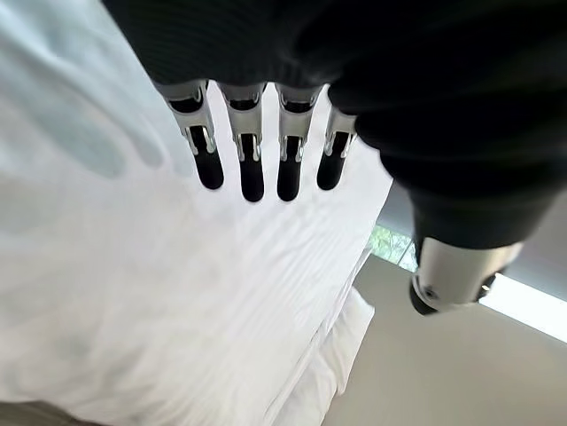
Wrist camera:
Guess how far the spot at pixel 289,133 is from the lens. [cm]
13.6

What distance separates the spot at pixel 273,199 from the camera? [cm]
37.5

Tell me how far into the scene the spot at pixel 370,398 sits, measured from the camera. [cm]
143.5

Could you work out the distance between the spot at pixel 370,398 and the spot at pixel 149,370? [cm]
147.5

how far away is the spot at pixel 493,390 from the camera in this shot
[cm]
152.8

Estimate the camera's range to the spot at pixel 216,233. [cm]
29.4

